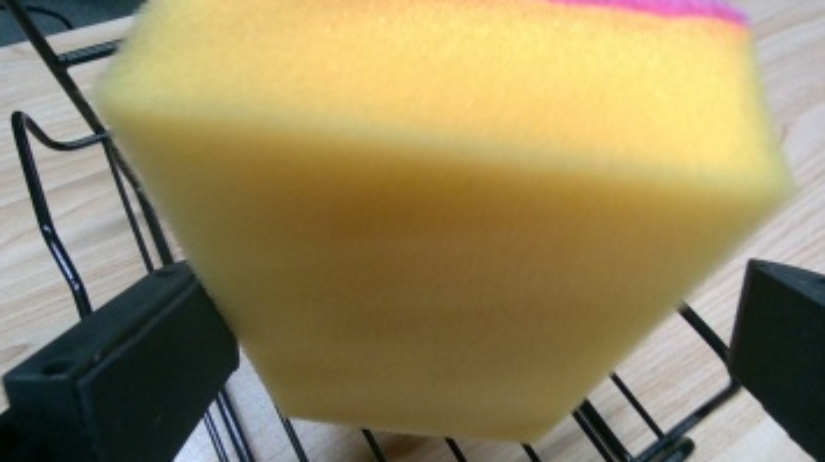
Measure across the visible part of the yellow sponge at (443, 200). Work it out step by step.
True span ≈ 6.5 cm
Edge pixels: (146, 182), (758, 221)
Span in pixels = √((758 − 146)² + (221 − 182)²) = 613 px
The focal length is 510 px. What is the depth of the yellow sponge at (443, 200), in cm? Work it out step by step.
Distance = focal length × true span ÷ span in pixels = 510 × 6.5 ÷ 613 = 5.4 cm
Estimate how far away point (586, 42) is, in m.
0.054
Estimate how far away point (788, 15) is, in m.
0.315
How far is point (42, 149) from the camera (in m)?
0.225
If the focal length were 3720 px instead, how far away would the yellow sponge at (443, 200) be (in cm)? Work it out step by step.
Distance = focal length × true span ÷ span in pixels = 3720 × 6.5 ÷ 613 = 39.4 cm
